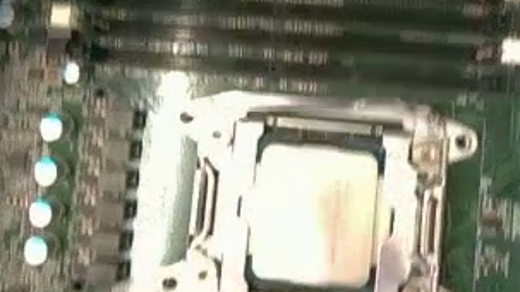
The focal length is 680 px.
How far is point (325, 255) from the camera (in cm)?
22.4
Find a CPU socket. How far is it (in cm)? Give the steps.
Location: (314, 191)
Opposite edges: (192, 205), (442, 222)
Apparent size = √((442 - 192)² + (222 - 205)²) = 251 px
Actual size ≈ 8.4 cm
Distance from the camera = focal length · actual size / apparent size = 680 · 8.4 / 251 = 22.8 cm
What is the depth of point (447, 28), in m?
0.235
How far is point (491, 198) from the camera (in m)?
0.230
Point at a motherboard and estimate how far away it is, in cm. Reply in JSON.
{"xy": [201, 143], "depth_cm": 23.3}
